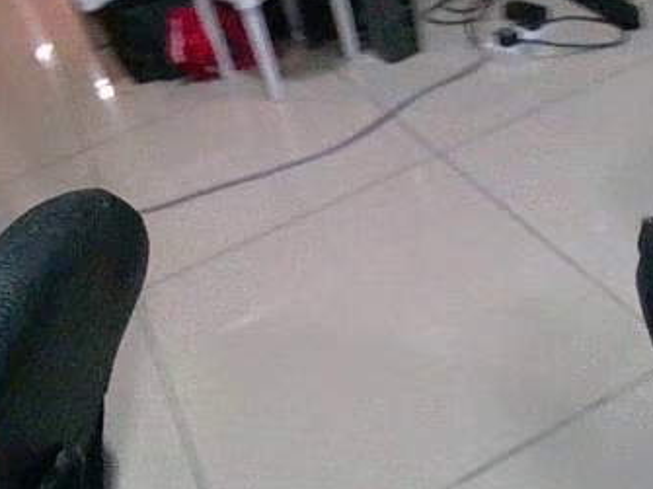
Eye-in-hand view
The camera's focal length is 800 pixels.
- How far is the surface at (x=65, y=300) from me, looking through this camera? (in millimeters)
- 76mm
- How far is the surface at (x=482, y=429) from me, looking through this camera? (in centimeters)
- 93.6cm
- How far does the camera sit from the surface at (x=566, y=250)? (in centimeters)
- 111.1cm
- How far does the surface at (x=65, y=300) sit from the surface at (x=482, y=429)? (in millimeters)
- 908mm
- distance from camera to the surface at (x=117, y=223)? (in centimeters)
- 9.5cm
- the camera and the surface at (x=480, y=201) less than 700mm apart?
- no
